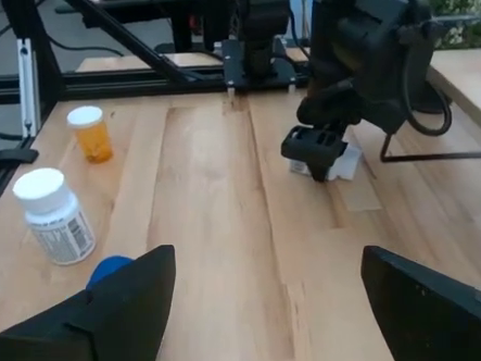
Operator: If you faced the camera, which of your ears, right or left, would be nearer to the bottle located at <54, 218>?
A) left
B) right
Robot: B) right
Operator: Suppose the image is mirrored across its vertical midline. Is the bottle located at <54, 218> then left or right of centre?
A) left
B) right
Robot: B) right
